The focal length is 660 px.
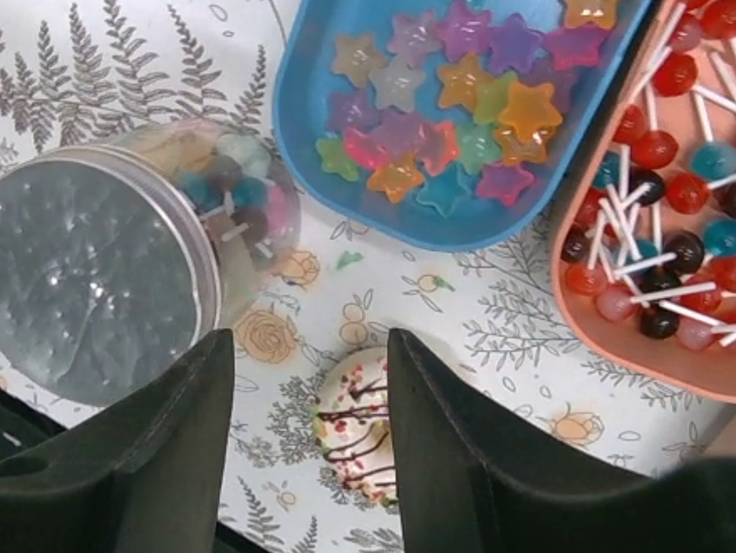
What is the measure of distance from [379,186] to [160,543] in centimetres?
19.9

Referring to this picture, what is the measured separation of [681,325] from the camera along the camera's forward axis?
0.835 ft

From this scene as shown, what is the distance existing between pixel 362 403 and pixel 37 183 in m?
0.152

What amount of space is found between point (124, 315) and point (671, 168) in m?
0.197

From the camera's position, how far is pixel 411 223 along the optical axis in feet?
0.817

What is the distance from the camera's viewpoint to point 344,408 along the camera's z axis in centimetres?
27.8

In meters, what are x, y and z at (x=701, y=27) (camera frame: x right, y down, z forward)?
(0.110, -0.082, 0.223)

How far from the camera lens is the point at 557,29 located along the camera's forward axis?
0.235 m

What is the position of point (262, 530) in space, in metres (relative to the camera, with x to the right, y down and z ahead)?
(-0.056, 0.135, 0.349)

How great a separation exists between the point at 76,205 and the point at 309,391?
0.157 m

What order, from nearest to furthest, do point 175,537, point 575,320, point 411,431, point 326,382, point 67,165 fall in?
point 175,537
point 411,431
point 67,165
point 575,320
point 326,382

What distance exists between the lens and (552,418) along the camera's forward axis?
0.295 metres

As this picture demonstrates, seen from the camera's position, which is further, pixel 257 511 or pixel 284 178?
pixel 257 511

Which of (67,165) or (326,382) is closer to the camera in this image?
(67,165)

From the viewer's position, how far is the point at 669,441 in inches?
11.36

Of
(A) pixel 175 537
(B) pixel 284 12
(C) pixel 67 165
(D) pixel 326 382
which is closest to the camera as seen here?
(A) pixel 175 537

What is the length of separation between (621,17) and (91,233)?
18.5cm

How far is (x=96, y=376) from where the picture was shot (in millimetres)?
210

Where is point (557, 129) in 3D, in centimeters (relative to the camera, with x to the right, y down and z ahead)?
(6.8, -5.3, 24.3)

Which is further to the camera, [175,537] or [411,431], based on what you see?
[411,431]

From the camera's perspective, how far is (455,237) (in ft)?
0.794

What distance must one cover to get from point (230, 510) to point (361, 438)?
113 mm

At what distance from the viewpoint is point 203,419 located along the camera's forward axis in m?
0.108
